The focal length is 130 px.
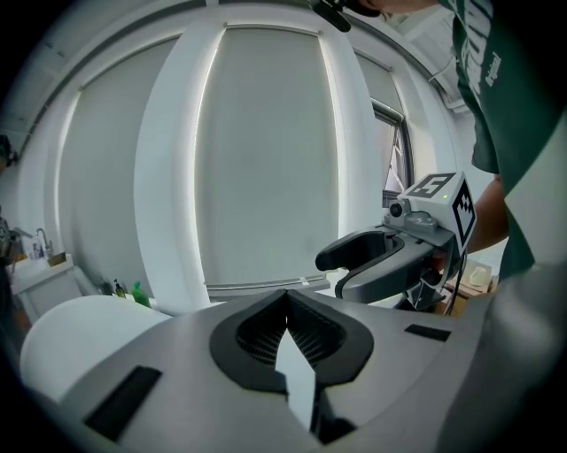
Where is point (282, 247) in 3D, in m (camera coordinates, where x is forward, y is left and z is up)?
(0.641, 0.009, -0.103)

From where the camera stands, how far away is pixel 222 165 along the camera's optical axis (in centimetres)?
54.4

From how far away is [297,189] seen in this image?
0.618 m

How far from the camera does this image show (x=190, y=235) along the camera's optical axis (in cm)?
51.1

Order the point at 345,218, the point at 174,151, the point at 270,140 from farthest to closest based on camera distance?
the point at 345,218 > the point at 270,140 > the point at 174,151

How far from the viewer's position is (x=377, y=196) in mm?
506

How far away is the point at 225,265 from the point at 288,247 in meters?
0.321

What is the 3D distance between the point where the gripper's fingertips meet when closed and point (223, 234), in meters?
0.555

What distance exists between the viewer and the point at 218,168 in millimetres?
542

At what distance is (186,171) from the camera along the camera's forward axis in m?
0.468

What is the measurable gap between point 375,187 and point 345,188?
0.157m

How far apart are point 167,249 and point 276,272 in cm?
49.3

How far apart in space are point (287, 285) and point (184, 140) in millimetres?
966

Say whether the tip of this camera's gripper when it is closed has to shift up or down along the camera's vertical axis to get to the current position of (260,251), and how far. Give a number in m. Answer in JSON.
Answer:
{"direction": "down", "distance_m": 0.069}

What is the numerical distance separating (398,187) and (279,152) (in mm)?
1120

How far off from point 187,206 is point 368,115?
0.915m

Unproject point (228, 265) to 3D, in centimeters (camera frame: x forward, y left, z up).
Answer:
(60.6, 27.1, -19.3)

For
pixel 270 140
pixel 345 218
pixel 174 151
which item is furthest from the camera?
pixel 345 218

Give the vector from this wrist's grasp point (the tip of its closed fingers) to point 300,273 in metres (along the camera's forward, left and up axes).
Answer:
(0.569, -0.080, -0.199)

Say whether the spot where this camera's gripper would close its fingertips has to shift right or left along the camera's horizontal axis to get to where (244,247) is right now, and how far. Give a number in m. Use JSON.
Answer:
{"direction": "left", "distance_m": 0.191}

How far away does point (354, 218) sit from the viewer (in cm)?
59.4

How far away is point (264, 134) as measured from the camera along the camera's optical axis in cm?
55.5

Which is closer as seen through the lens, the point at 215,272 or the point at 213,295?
the point at 215,272

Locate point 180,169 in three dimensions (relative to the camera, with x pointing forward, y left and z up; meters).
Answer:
(0.424, 0.406, 0.223)

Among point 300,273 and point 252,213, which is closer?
point 252,213

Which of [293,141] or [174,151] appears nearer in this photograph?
[174,151]

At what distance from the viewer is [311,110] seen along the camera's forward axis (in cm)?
57.3
